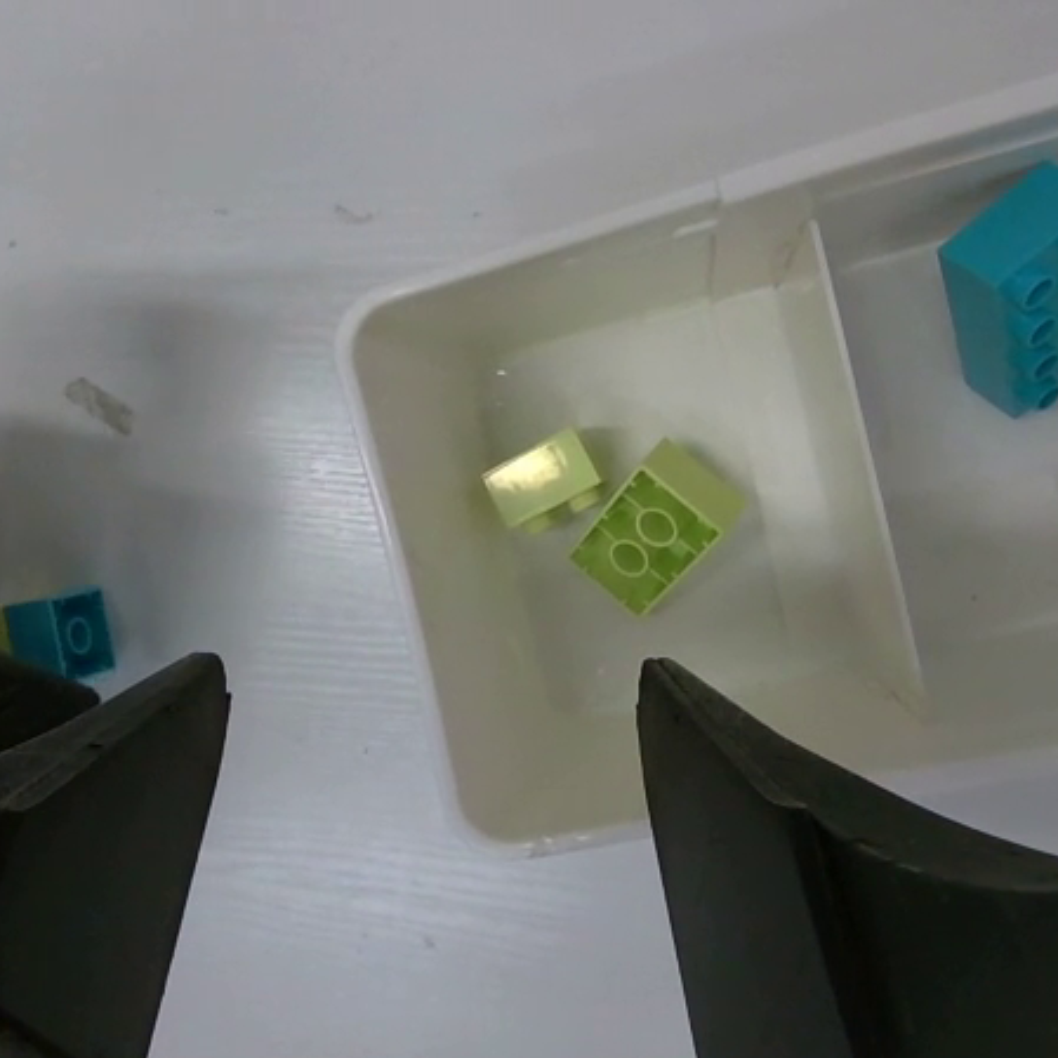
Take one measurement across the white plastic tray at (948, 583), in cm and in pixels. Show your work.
True size ≈ 13.8 cm
Edges: (758, 168), (909, 766)
Apparent size = √((909 − 758)² + (766 − 168)²) = 617 px
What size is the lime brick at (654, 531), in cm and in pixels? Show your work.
True size ≈ 4.9 cm
Edges: (606, 588), (708, 470)
Apparent size = √((708 − 606)² + (588 − 470)²) = 156 px
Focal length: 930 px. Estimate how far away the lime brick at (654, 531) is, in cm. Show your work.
Distance = focal length × true size ÷ apparent size = 930 × 4.9 ÷ 156 = 29.2 cm
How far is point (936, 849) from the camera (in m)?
0.074
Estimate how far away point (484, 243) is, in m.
0.306
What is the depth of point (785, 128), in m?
0.284
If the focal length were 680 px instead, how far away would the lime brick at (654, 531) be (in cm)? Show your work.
Distance = focal length × true size ÷ apparent size = 680 × 4.9 ÷ 156 = 21.4 cm
